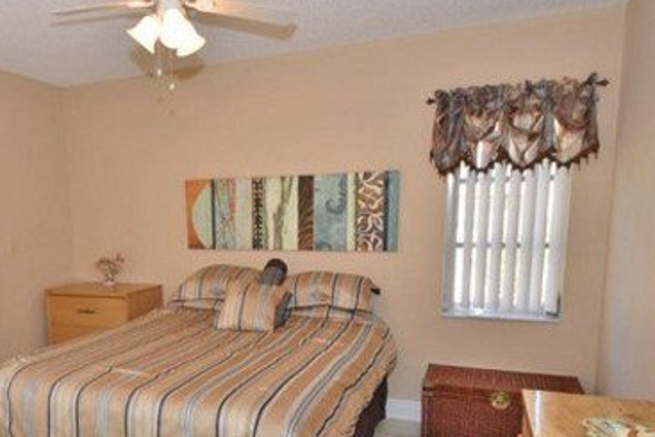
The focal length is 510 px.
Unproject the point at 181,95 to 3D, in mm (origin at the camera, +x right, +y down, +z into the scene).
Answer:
(-1125, -928, 3880)

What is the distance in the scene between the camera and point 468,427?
305 centimetres

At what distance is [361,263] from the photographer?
361 centimetres

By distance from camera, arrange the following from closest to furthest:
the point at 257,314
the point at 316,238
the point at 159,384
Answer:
the point at 159,384 → the point at 257,314 → the point at 316,238

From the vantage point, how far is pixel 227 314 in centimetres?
306

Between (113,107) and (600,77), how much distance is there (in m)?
3.28

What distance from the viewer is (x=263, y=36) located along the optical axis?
10.8 feet

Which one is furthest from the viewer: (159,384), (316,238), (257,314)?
(316,238)

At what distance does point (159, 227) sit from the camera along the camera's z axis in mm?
3983

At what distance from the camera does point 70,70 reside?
368cm

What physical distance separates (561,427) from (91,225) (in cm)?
369

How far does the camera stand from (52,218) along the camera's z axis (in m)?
3.95

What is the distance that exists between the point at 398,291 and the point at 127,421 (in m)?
2.18

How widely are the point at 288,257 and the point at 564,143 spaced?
1772mm

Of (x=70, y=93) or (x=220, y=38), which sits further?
(x=70, y=93)

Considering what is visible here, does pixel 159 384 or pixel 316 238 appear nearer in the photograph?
pixel 159 384

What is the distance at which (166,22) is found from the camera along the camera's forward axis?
210 centimetres

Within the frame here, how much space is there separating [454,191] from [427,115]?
0.51 metres

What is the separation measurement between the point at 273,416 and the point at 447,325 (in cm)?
198

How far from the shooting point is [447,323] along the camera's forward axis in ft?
11.5

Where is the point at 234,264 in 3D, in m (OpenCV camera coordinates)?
(-0.71, 0.35, 3.79)

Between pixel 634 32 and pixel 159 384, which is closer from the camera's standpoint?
pixel 159 384

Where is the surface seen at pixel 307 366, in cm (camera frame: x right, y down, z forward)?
(-10, 69, 236)
